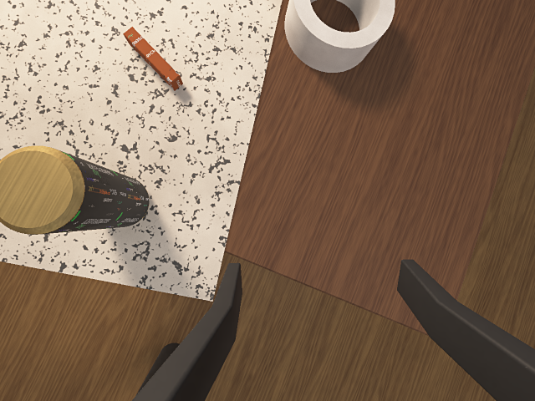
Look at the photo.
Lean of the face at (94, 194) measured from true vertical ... 0 degrees
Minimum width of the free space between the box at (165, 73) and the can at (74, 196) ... 4 inches
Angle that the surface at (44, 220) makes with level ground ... 1 degree
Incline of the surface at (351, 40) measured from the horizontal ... 0 degrees
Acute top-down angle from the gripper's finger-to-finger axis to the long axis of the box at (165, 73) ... 47 degrees
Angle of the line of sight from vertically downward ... 7 degrees
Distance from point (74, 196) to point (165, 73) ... 7 inches
